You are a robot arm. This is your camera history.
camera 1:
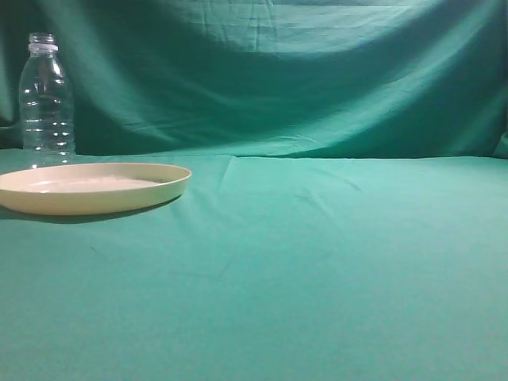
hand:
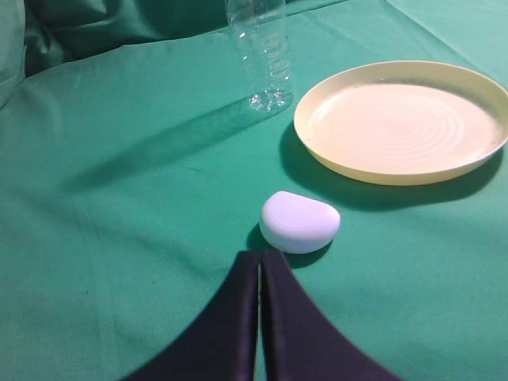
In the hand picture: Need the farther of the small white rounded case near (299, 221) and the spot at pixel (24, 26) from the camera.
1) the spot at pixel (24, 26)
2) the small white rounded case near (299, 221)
1
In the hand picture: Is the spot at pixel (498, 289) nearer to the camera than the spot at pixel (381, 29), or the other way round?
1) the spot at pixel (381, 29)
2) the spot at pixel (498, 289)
2
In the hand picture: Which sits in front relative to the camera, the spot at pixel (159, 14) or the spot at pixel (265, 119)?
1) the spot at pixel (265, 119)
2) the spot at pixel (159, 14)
1
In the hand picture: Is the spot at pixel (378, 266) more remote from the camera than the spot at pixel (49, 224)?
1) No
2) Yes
1
